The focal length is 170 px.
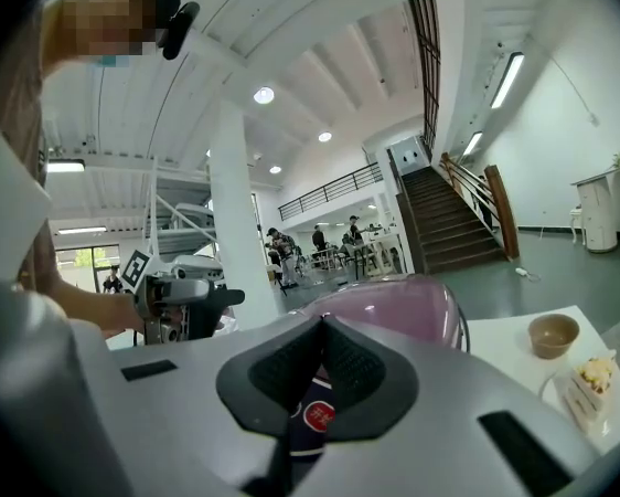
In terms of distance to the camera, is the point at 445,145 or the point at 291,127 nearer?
the point at 445,145

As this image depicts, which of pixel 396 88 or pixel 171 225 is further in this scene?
pixel 396 88

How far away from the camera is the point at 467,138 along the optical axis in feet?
8.519

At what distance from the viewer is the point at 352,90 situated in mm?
4567

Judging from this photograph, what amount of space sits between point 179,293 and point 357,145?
774.9 cm

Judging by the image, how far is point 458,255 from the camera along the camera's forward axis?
1955 millimetres

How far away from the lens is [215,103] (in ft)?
3.943

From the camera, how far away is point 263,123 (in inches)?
206.44

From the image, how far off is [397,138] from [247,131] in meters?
6.243

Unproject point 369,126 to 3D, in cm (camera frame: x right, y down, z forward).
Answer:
(240.0, -510.8, 564.8)

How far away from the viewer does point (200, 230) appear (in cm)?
116.5

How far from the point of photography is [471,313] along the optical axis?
99.7cm

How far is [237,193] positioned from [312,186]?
684.9cm

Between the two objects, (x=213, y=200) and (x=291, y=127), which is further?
(x=291, y=127)

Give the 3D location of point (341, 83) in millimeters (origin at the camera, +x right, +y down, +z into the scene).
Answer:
(981, -5815, 4217)

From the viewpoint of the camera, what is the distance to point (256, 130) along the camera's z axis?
555.7 centimetres

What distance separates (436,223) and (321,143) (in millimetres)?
6427

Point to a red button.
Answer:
(318, 415)
